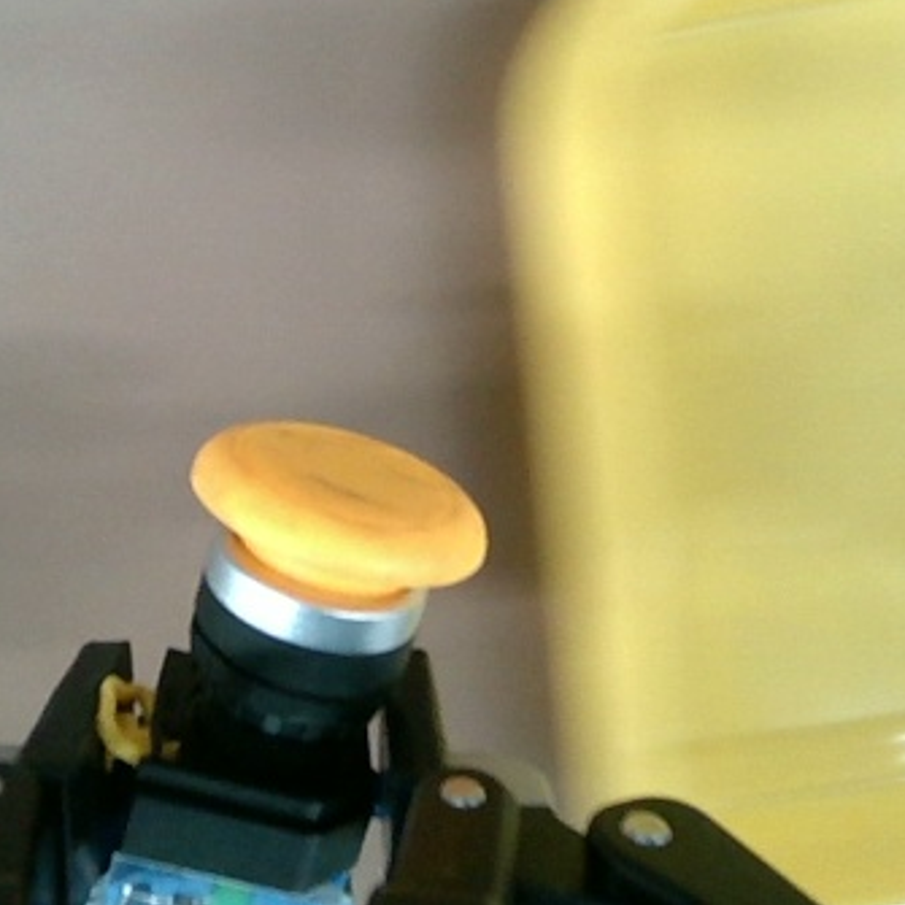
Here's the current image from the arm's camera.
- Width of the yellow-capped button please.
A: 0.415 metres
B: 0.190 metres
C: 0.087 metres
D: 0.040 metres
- D
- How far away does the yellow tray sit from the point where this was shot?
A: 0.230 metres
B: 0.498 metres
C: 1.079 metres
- A
